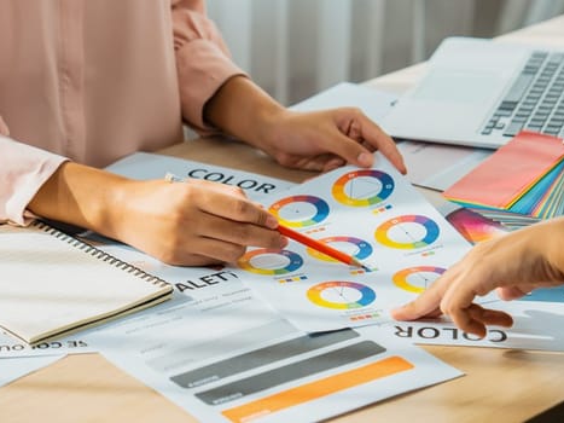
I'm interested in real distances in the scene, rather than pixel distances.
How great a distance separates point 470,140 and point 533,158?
4.2 inches

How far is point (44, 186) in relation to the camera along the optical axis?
1.26m

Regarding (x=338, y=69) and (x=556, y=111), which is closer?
(x=556, y=111)

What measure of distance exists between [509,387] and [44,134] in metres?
0.72

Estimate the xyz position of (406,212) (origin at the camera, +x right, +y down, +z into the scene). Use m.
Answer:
(0.13, 0.00, 1.28)

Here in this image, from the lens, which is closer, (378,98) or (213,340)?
(213,340)

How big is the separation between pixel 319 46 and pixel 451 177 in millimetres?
1420

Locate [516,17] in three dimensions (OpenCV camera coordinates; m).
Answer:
(0.62, -0.52, 3.19)

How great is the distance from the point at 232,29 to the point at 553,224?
1.61 m

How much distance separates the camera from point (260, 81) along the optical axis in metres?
2.69

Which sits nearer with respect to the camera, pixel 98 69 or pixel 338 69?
pixel 98 69

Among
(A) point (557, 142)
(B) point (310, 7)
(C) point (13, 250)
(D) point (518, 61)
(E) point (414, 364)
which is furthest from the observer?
(B) point (310, 7)

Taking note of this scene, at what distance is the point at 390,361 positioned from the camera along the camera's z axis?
1.01 metres

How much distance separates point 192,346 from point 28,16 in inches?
21.6

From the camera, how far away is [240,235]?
3.81 feet

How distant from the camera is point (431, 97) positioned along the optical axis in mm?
1615

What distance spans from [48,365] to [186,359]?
0.38ft

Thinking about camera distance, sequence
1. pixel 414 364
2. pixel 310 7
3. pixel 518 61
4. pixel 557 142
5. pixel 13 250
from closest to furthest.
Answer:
pixel 414 364
pixel 13 250
pixel 557 142
pixel 518 61
pixel 310 7

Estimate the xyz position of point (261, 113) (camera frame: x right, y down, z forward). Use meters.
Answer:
(-0.03, -0.12, 1.51)

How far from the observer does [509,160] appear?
4.62ft

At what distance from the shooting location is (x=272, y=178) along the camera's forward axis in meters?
1.43

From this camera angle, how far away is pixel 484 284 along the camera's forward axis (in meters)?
1.04

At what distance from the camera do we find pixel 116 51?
152cm
